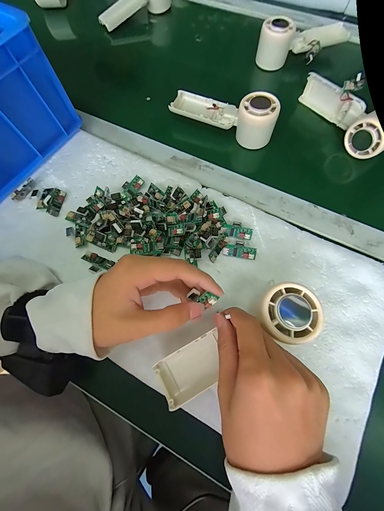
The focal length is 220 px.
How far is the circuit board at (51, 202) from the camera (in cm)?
30.0
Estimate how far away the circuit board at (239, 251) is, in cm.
27.2
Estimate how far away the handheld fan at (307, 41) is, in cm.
39.0
